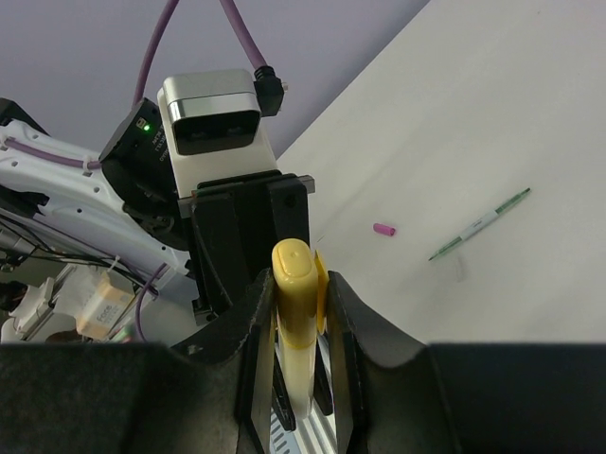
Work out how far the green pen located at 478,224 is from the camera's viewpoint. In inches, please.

17.0 in

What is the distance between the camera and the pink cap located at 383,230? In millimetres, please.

517 mm

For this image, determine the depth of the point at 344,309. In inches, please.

4.0 in

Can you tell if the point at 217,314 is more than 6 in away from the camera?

yes

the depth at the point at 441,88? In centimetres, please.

59.6 cm

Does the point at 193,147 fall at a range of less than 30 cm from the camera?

yes

